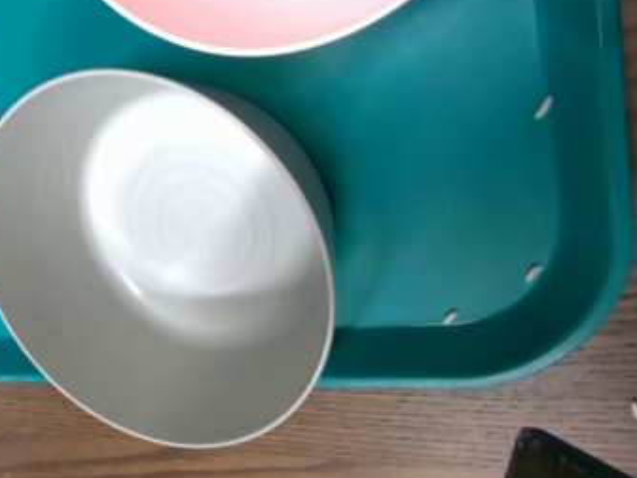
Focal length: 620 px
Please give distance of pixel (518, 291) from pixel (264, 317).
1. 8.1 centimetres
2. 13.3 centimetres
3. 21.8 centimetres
1

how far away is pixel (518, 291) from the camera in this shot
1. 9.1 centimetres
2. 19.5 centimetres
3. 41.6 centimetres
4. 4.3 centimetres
2

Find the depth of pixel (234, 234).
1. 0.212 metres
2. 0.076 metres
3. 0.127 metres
1

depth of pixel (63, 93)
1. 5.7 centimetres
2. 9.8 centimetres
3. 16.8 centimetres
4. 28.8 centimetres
3

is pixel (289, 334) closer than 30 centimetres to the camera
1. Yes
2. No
1

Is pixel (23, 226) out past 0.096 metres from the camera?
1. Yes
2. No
1

